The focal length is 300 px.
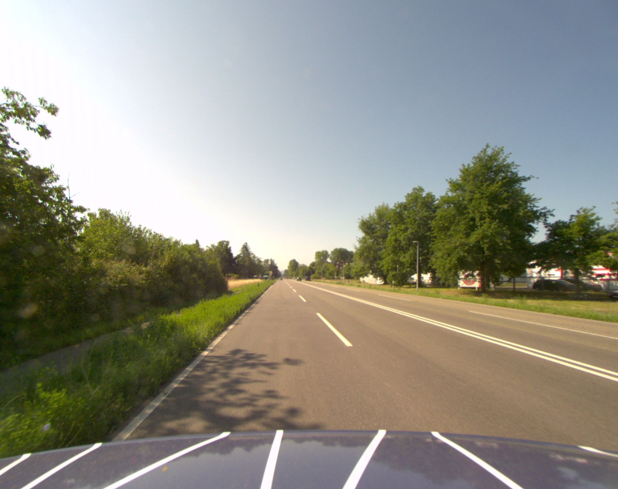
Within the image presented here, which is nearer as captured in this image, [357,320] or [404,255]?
[357,320]

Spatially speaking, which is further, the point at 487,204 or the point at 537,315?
the point at 487,204

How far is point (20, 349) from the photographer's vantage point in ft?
21.3

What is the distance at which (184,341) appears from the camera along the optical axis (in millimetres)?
6045

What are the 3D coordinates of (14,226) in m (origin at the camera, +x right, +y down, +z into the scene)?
(-7.40, -0.45, 6.99)

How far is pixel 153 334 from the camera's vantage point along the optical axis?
7.03 m

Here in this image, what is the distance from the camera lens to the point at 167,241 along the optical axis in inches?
941

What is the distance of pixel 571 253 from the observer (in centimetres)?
2899

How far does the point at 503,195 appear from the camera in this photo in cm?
3188

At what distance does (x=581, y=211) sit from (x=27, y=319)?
1529 inches

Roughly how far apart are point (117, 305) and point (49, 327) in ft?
11.2

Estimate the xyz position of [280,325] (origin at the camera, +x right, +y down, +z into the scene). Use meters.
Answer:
(-1.02, 2.82, 10.21)

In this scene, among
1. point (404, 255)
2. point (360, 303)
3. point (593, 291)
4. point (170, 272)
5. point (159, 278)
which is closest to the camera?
point (159, 278)

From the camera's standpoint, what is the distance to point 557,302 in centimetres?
2561

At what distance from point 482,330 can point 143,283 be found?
566 inches

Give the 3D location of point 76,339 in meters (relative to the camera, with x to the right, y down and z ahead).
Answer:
(-6.58, 2.64, 7.69)

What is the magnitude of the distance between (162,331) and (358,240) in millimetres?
57378

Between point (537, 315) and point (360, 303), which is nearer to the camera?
point (537, 315)

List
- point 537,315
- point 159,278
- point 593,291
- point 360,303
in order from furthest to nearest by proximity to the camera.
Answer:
point 593,291, point 360,303, point 159,278, point 537,315

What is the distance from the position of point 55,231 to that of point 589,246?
125 feet

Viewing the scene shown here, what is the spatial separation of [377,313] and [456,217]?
2420 cm

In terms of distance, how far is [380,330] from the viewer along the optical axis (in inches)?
355

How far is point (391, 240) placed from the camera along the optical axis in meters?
50.4
